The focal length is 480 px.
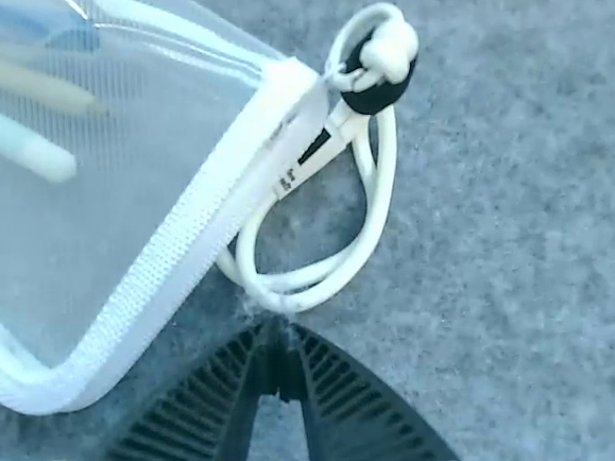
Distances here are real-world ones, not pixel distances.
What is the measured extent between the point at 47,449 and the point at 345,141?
13.1cm

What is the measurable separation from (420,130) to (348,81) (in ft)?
0.16

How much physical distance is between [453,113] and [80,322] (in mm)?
138

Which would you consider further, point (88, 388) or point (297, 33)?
point (297, 33)

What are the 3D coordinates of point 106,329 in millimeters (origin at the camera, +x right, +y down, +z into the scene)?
(-52, 26, 124)

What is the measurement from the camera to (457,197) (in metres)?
0.16

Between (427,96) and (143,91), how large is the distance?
9.6 centimetres

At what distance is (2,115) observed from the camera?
16.1 centimetres

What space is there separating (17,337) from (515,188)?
6.38 inches

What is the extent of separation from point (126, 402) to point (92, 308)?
0.100 ft

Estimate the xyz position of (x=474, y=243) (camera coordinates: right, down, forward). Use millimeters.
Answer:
(54, 4, 155)

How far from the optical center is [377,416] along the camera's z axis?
0.09 m

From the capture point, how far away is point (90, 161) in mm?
155

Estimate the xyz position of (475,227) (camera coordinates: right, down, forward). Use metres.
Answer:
(0.055, -0.001, 0.156)

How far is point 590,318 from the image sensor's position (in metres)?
0.15

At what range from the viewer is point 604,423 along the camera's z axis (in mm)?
140

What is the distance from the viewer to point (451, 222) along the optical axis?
157mm

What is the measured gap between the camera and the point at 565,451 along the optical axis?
0.14m

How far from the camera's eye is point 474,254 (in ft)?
0.51
